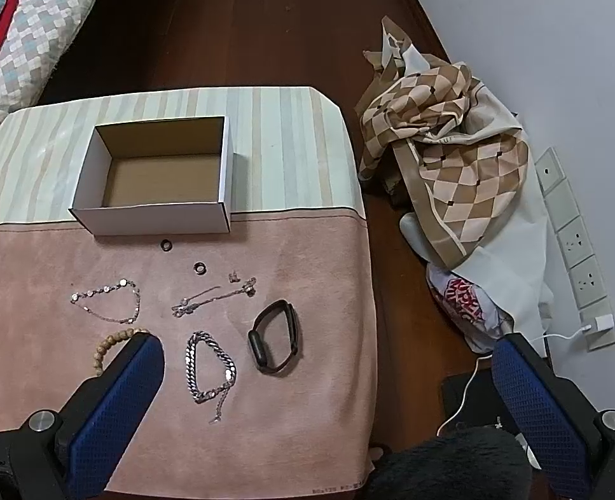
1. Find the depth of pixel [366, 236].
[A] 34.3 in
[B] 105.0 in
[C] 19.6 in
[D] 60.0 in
C
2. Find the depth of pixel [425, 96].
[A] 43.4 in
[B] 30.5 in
B
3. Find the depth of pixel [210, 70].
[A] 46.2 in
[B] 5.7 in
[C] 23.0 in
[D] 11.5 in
A
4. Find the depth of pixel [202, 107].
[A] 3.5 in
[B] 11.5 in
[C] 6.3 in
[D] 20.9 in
D
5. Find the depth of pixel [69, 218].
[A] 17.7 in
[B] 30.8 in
A
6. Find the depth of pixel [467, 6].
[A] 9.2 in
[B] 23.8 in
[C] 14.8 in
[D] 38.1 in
D
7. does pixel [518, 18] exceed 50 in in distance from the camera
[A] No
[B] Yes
A
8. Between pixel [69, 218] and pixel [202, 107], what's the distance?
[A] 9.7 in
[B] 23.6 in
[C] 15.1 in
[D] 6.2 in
A
